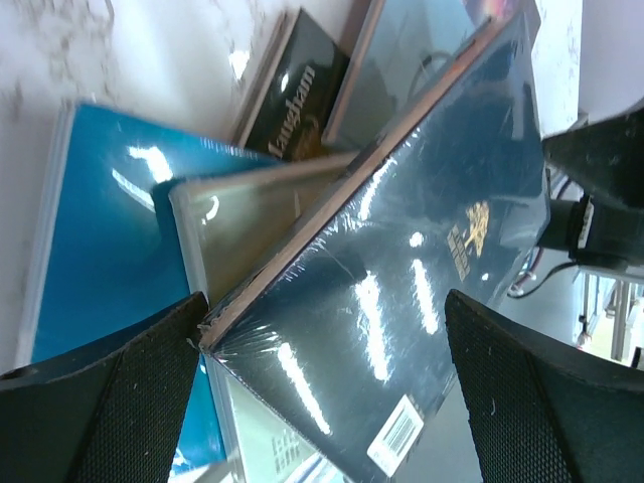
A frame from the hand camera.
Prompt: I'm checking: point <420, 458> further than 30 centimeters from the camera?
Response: Yep.

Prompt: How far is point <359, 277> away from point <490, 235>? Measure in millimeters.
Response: ~104 millimeters.

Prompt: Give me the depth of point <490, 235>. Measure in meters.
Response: ~0.215 meters.

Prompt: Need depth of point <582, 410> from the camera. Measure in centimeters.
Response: ~6.4 centimeters.

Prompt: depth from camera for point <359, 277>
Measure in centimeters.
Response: ~14.7 centimeters.

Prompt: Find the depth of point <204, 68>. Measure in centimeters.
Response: ~19.6 centimeters.

